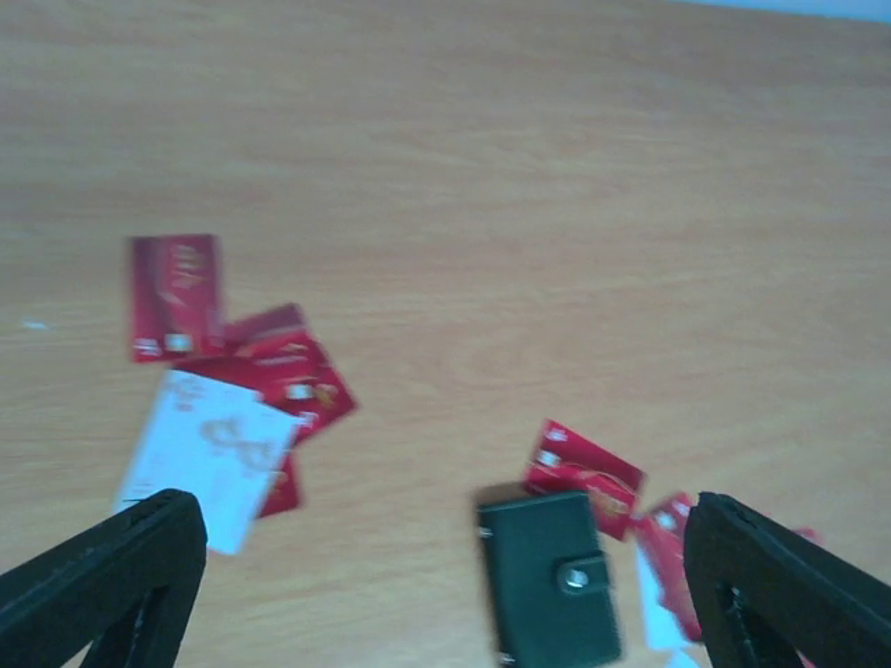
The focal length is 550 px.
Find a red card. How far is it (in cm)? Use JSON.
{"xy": [567, 462], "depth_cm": 38.2}
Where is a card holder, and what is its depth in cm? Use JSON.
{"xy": [546, 560], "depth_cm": 34.3}
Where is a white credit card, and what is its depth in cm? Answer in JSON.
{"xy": [215, 444], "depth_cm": 32.6}
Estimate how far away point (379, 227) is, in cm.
40.0
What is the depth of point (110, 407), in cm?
31.9
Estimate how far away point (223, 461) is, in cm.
32.5
